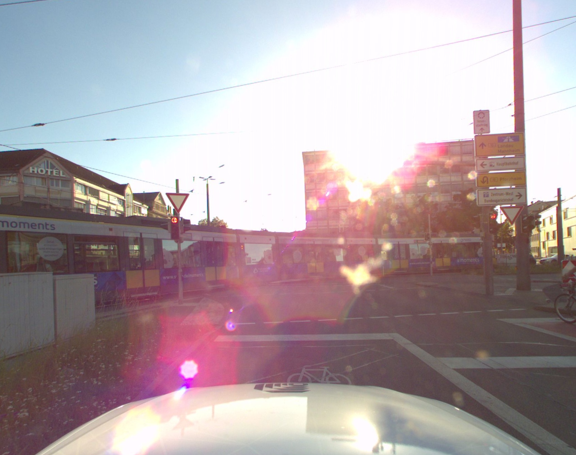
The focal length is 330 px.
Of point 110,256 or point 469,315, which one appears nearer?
point 469,315

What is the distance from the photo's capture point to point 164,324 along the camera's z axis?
247 inches

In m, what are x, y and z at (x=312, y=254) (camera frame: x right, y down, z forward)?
(1.69, 1.84, 22.36)

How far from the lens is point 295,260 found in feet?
70.2

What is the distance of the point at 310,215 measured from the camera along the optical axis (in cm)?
5584

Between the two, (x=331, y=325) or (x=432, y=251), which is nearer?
(x=331, y=325)

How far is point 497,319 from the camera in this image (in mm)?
7895

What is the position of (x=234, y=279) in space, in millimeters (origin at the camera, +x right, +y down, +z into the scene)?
(-2872, 2788, 17529)

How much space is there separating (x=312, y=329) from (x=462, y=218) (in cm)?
5429

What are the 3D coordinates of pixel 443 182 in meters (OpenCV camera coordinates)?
(24.94, -7.03, 54.70)

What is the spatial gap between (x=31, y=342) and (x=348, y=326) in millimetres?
5789

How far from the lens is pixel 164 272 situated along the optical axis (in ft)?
44.4

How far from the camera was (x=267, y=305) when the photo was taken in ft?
36.1

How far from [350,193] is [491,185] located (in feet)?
140

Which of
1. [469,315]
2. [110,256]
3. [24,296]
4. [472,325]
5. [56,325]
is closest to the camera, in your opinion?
[24,296]

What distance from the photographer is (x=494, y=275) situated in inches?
881

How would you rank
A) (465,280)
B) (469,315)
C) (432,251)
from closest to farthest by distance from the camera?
1. (469,315)
2. (465,280)
3. (432,251)

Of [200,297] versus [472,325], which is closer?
[472,325]

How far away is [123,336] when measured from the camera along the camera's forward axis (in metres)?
4.97

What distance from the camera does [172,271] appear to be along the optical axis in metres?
13.9

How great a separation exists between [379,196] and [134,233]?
142 ft

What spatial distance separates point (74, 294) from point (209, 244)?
11041 millimetres

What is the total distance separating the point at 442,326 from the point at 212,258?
37.7ft
